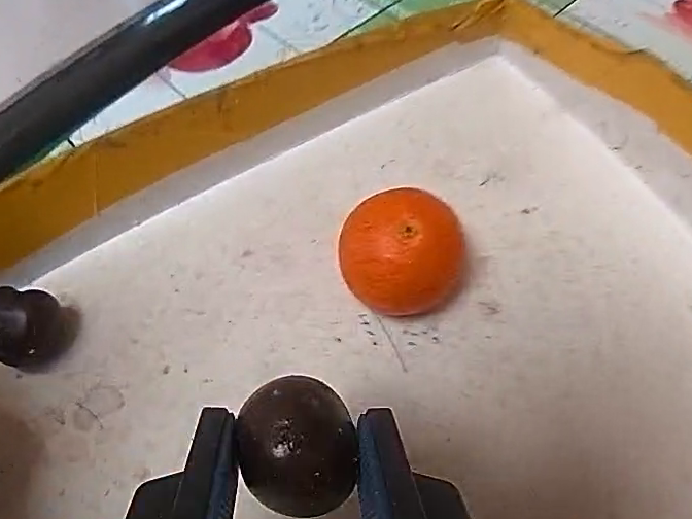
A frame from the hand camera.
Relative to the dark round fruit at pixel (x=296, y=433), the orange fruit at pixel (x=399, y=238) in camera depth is farther.
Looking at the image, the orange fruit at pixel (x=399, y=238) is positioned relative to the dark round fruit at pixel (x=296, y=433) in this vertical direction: up.
